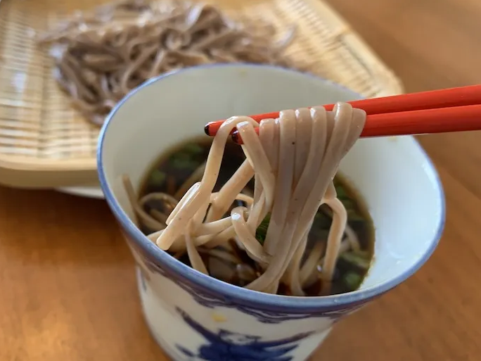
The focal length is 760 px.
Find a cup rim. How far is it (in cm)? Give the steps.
Location: (240, 290)
Edge pixels: (100, 169), (403, 279)
Size in the image = sqrt((403 - 100)**2 + (279 - 169)**2) = 322 px
Real size ~ 9.0 cm
Distance = focal length * real size / size in the image = 760 * 9.0 / 322 = 21.2 cm
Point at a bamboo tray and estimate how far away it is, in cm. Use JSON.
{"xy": [43, 116], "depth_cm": 32.5}
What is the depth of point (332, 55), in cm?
37.2
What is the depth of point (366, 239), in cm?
26.2
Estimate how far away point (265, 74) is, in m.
0.279
